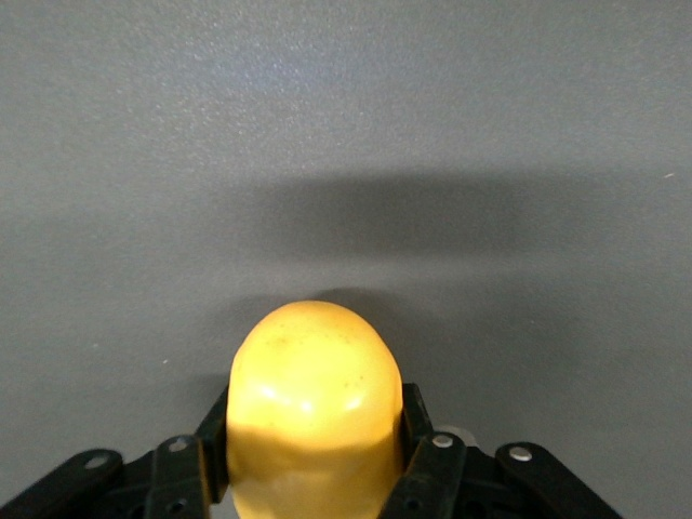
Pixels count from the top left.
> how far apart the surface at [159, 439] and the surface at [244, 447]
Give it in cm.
8 centimeters
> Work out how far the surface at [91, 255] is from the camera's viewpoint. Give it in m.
0.15 meters
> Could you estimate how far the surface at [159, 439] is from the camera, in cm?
17 centimeters
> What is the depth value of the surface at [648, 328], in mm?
158 millimeters
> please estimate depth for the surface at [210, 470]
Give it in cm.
12 centimeters
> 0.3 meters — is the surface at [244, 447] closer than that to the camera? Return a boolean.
true
